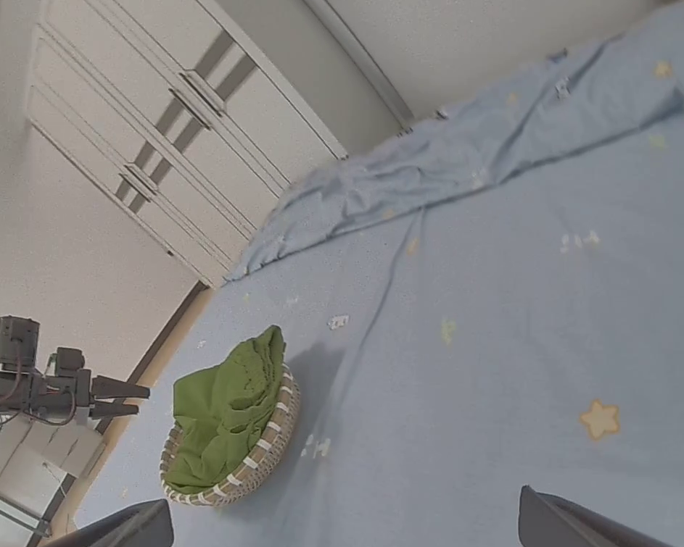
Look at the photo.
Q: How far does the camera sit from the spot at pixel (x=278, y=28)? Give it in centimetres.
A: 132.1 centimetres
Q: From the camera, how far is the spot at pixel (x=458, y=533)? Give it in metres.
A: 0.270 metres
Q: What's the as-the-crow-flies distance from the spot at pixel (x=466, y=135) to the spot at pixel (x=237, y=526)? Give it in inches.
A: 31.5 inches
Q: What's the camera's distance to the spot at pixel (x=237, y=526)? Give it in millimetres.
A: 431 millimetres
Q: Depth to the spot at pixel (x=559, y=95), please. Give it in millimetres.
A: 601 millimetres
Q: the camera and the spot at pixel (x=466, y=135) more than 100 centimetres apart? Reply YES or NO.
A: NO
